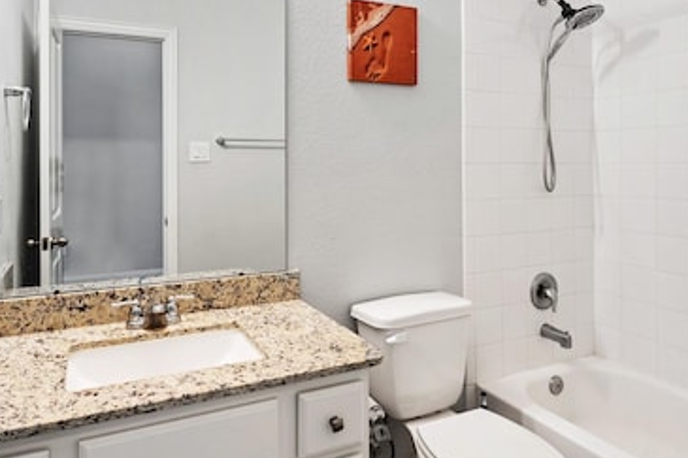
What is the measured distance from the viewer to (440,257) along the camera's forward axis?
1975 mm

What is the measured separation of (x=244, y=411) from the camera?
1.10 metres

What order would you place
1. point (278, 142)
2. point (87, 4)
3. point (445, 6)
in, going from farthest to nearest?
point (445, 6)
point (278, 142)
point (87, 4)

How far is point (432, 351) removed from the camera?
1756 mm

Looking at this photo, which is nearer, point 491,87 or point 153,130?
point 153,130

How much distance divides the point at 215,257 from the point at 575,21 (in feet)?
5.26

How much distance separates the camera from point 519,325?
217 centimetres

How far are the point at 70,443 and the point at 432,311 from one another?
3.69ft

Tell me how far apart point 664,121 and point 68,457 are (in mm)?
2252

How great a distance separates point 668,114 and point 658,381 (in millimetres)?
1048

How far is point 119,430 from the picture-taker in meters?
0.97

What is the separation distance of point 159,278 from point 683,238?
6.31ft

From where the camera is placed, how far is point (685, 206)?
2.04m

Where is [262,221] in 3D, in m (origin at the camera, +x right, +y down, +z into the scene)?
(-0.27, -0.03, 1.62)

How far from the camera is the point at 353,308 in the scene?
1.78 metres

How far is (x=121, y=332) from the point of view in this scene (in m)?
1.33

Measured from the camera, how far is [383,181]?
183cm

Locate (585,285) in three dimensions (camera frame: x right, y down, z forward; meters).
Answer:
(1.05, 0.24, 2.36)

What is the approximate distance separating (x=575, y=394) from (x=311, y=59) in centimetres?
172

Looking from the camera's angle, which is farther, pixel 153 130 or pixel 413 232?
pixel 413 232

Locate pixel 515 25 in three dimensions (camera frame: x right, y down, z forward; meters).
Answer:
(0.68, -0.83, 2.05)

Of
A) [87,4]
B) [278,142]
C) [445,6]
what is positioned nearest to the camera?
[87,4]

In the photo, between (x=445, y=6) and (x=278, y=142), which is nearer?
(x=278, y=142)
